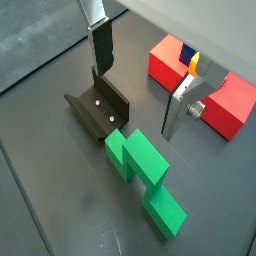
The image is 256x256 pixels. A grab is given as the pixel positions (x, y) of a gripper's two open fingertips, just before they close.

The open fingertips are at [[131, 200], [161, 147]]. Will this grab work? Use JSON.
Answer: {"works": true}

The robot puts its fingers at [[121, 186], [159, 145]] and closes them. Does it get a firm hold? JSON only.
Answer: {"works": true}

